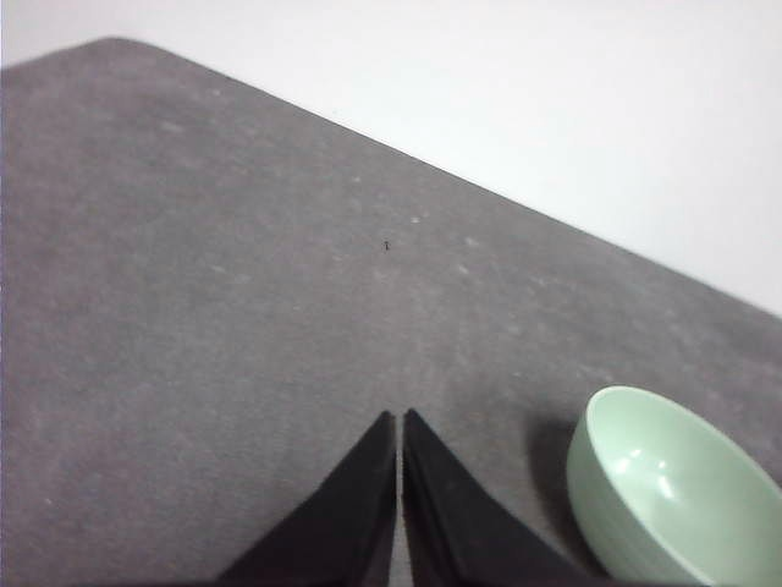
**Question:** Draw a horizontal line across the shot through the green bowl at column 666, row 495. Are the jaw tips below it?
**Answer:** no

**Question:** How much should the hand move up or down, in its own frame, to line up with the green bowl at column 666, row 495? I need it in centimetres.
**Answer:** down by 16.1 cm

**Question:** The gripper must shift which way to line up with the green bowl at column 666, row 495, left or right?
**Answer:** right

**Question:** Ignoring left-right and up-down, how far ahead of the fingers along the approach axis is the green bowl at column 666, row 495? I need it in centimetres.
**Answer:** 16.8 cm

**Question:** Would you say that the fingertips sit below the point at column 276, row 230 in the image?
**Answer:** yes

